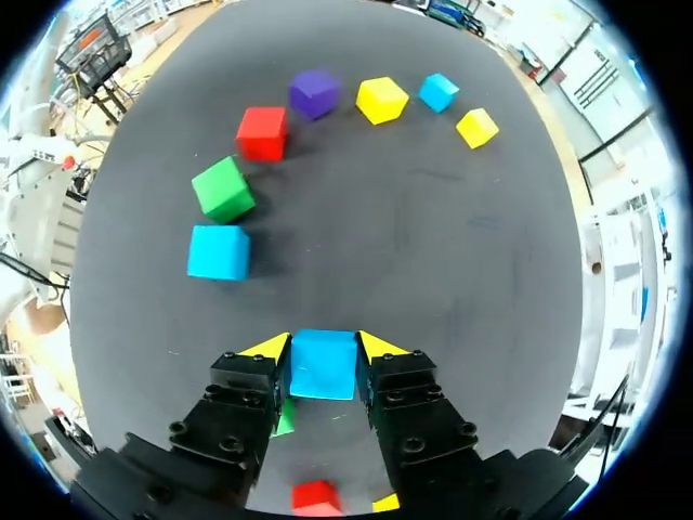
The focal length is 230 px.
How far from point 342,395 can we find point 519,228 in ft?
0.749

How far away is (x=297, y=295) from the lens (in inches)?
5.79

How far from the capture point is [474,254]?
0.544ft

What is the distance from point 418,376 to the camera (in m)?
0.068

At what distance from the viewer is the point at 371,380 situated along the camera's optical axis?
0.073 metres

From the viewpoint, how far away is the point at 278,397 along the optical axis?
76mm

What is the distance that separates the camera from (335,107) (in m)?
0.180

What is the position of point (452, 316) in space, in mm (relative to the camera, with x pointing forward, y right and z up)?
(154, 94, -50)

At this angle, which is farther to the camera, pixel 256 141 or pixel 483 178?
pixel 483 178

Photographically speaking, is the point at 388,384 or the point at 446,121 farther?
the point at 446,121

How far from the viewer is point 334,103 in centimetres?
16.9

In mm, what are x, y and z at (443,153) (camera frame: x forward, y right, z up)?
(182, 106, 92)

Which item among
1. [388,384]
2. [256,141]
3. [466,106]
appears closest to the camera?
[388,384]

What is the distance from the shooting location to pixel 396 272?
0.156m

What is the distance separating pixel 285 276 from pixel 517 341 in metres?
0.224

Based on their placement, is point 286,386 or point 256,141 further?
point 256,141

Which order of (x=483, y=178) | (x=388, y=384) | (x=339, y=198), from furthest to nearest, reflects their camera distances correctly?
(x=483, y=178) > (x=339, y=198) > (x=388, y=384)

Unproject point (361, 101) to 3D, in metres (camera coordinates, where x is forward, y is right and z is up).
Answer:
(0.172, 0.027, 0.134)

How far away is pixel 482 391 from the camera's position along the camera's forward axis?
143 millimetres

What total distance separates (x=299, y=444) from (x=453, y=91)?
34.5 cm

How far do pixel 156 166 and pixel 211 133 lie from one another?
0.201 ft

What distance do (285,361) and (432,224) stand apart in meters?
0.143

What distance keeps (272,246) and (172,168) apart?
4.75 inches
